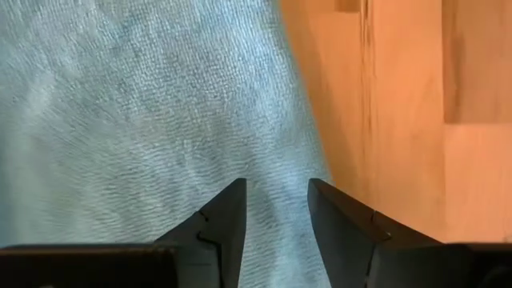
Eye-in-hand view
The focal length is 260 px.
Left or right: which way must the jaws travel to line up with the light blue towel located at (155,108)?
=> Left.
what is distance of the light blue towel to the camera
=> 119 millimetres.
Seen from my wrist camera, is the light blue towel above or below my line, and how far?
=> Up by 31 millimetres.
